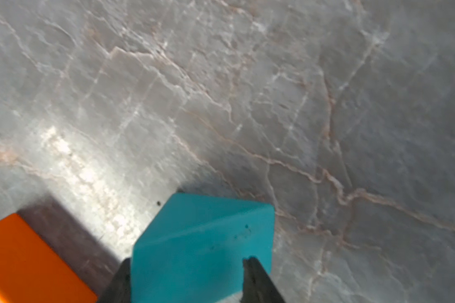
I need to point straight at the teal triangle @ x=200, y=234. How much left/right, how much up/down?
0.4 centimetres to the right and 1.8 centimetres up, then it's aligned.
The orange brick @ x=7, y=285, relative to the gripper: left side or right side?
Left, I think.
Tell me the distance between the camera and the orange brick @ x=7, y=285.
11.0 centimetres from the camera.
